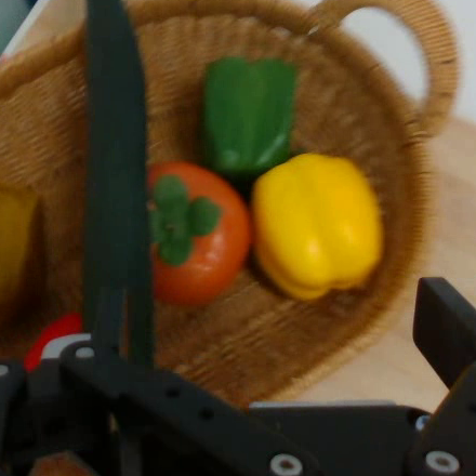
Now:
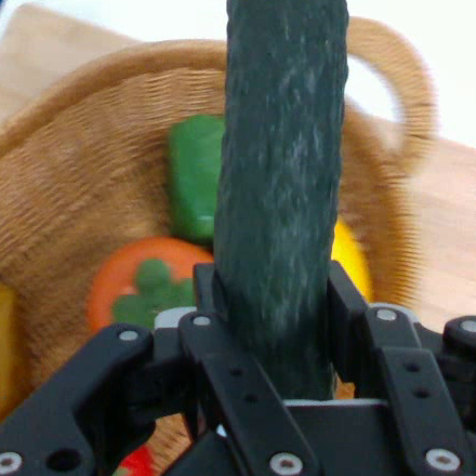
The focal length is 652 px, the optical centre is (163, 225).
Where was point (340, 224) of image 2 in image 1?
[358, 176]
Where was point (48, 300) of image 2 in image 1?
[70, 216]
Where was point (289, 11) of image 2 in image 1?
out of view
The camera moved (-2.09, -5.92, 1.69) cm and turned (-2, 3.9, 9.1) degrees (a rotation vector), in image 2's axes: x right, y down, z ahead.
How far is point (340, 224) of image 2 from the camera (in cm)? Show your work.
Same point in image 1: (358, 176)
Lens distortion: small
With the camera's turn undone = (358, 176) rotated by (2, -3.9, -9.1) degrees = (300, 128)
Parallax in y = 128 - 224 = -96 px
Pixels from centre = 128 - 225 = -97 px
Depth = (focal length * move down - pixels from centre * move ahead) / parallax = (652 * (-5.92) - (-97) * 1.69) / (-96) = (-3859.84 - (-163.93)) / (-96) = -3695.91 / (-96) = 38.5 cm
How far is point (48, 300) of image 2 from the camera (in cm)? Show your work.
Same point in image 1: (70, 216)
Lens distortion: small
With the camera's turn undone = (70, 216) rotated by (2, -3.9, -9.1) degrees = (22, 212)
Parallax in y = 212 - 300 = -88 px
Pixels from centre = 212 - 225 = -13 px
Depth = (focal length * move down - pixels from centre * move ahead) / parallax = (652 * (-5.92) - (-13) * 1.69) / (-88) = (-3859.84 - (-21.97)) / (-88) = -3837.87 / (-88) = 43.6 cm
